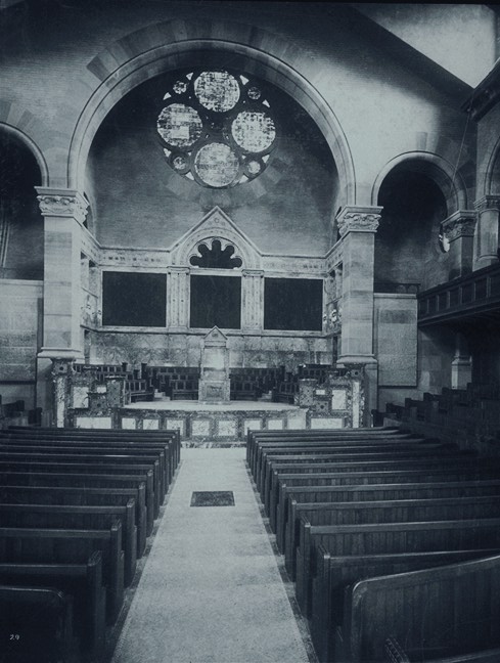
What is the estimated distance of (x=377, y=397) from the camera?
1298 cm

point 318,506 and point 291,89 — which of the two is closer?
point 318,506

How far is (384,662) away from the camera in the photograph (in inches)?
82.2

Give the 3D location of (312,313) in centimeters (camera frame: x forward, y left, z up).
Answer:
(1684, -230, 66)

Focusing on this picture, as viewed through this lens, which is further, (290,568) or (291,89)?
(291,89)

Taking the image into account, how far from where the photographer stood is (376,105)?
13.1 metres

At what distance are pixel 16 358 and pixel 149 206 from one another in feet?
24.4

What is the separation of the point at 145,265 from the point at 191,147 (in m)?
4.76

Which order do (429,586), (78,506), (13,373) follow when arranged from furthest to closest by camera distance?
(13,373) → (78,506) → (429,586)

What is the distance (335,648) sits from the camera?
2398 mm

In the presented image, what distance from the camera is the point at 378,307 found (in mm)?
13219

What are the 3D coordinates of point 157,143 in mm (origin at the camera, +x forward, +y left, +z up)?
(16719, 3366, 6863)

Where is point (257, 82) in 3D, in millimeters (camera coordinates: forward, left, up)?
(16609, -260, 9047)

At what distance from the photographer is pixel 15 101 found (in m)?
12.0

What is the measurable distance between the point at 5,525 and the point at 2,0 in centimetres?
1193

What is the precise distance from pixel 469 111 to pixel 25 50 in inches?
474

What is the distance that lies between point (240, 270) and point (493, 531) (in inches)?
563

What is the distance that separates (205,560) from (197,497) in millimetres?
1855

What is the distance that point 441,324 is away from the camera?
1291 cm

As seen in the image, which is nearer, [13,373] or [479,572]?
[479,572]

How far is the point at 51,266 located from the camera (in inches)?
476

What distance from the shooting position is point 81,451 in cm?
552

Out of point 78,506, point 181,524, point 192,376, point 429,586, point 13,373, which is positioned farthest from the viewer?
point 192,376
